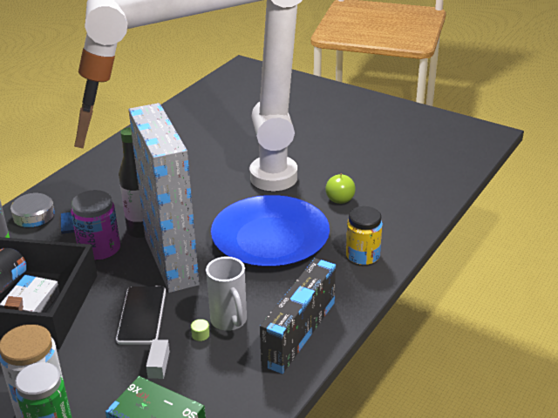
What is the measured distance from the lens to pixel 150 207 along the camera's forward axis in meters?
1.553

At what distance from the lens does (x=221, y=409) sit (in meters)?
1.337

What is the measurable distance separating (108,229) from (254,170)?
37.7 cm

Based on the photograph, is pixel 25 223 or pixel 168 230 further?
pixel 25 223

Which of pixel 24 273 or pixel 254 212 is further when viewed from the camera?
pixel 254 212

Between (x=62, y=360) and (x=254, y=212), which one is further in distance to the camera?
(x=254, y=212)

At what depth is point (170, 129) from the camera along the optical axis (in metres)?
1.476

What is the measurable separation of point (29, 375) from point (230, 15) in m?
3.422

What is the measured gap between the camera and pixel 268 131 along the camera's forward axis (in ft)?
5.773

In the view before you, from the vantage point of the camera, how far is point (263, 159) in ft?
5.991

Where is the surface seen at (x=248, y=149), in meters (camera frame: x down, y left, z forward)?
(-0.141, 0.073, 1.989)

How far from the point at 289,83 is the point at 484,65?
2343 millimetres

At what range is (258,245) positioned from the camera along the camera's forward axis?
5.508 feet

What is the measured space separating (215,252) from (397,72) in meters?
2.344

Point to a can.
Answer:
(32, 210)

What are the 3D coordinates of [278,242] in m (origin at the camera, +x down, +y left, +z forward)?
(0.067, 0.001, 1.685)

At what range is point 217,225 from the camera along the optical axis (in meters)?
1.706

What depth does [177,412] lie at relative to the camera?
1.248 m
